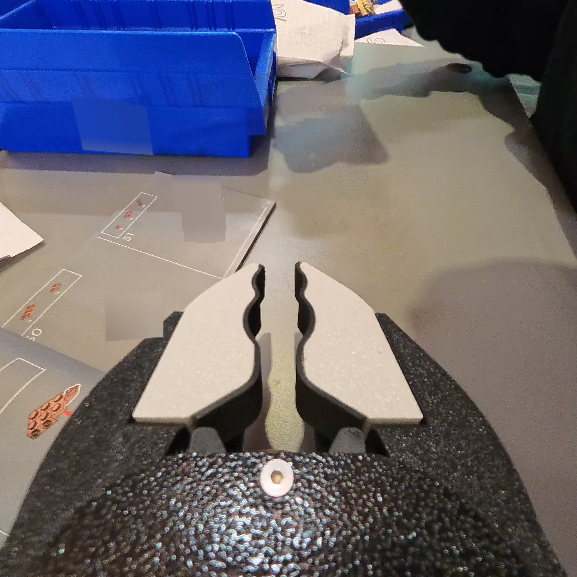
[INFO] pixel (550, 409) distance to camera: 16 cm
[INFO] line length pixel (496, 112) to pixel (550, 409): 36 cm
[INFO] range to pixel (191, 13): 34 cm
